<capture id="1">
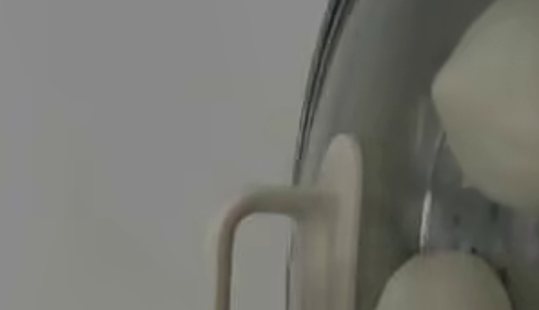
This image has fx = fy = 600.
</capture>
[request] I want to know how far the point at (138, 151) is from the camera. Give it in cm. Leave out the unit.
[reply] 48.0
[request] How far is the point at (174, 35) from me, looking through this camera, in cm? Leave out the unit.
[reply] 50.1
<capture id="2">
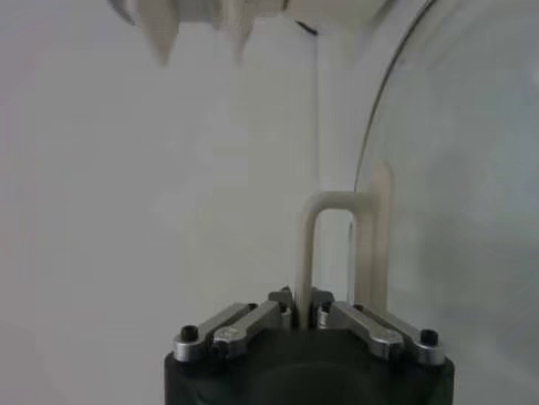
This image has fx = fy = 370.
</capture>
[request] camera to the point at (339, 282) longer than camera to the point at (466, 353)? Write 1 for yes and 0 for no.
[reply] 1
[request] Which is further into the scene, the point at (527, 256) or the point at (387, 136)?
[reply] point at (387, 136)
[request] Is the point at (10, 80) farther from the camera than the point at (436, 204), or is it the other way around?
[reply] point at (10, 80)
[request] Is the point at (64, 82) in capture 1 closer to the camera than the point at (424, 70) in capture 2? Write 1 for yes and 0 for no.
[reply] 0
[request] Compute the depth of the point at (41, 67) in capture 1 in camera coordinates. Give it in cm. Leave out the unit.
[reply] 47.1
